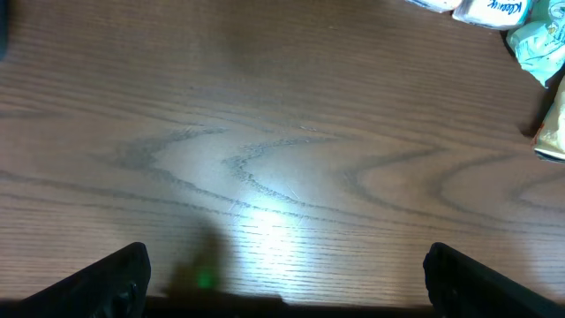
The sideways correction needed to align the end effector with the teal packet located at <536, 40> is 22 cm to the right.
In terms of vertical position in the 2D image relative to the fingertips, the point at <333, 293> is further down.
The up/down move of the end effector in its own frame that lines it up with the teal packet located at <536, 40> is 6 cm up.
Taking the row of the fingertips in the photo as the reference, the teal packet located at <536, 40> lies above it.
